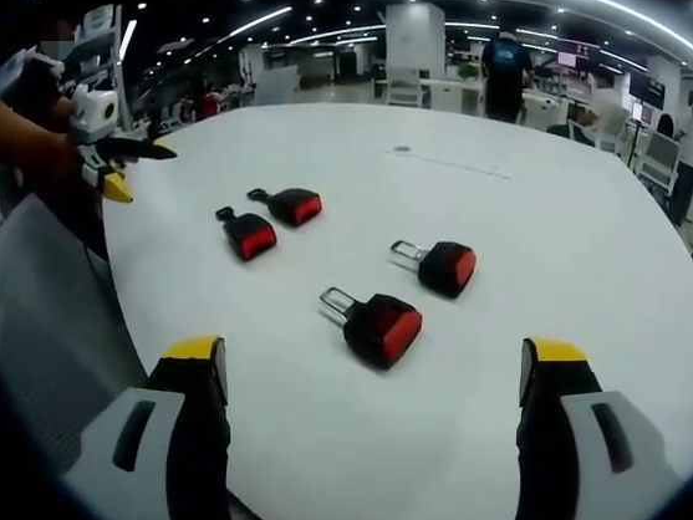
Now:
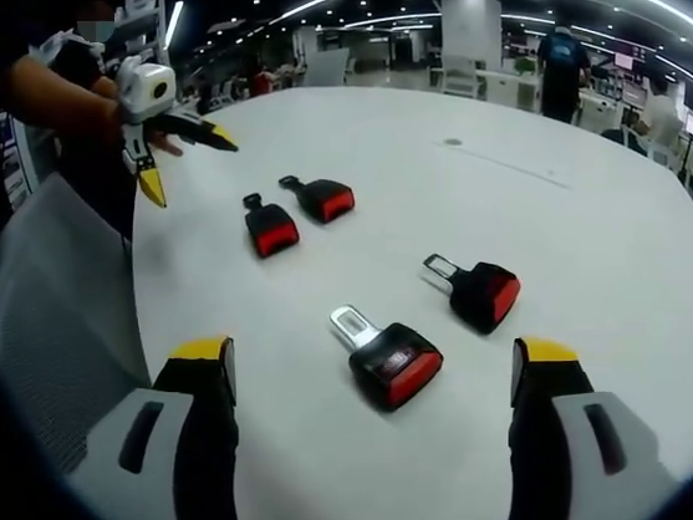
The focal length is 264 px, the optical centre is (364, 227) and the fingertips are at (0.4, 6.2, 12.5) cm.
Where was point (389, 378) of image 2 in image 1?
[381, 335]
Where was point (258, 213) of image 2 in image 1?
[235, 222]
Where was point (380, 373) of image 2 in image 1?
[372, 336]
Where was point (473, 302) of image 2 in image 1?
[438, 273]
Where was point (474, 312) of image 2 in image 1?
[440, 282]
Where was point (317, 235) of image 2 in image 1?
[292, 237]
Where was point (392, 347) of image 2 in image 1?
[378, 311]
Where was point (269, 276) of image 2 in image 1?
[253, 276]
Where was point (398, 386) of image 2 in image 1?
[390, 344]
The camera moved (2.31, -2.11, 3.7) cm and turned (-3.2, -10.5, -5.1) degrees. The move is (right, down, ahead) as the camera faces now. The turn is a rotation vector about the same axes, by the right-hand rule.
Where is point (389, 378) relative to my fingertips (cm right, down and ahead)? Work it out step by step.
In image 1: (381, 335)
Lens distortion: too large to triangulate
Estimated depth: about 13.8 cm
Right of the camera: about 1.5 cm
Down from the camera: about 9.1 cm
From the fingertips = (right, down, depth) - fingertips = (1.5, 9.1, 13.8) - (0.4, 6.2, 12.5) = (1.1, 2.9, 1.3) cm
If I closed now, would that point be between the fingertips? no
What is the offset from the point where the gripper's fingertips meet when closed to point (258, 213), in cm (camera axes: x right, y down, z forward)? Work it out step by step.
In image 1: (235, 222)
Lens distortion: too large to triangulate
Estimated depth: about 30.1 cm
Right of the camera: about -12.9 cm
Down from the camera: about -1.7 cm
From the fingertips = (right, down, depth) - fingertips = (-12.9, -1.7, 30.1) - (0.4, 6.2, 12.5) = (-13.3, -7.9, 17.6) cm
If I closed now, would that point be between the fingertips? no
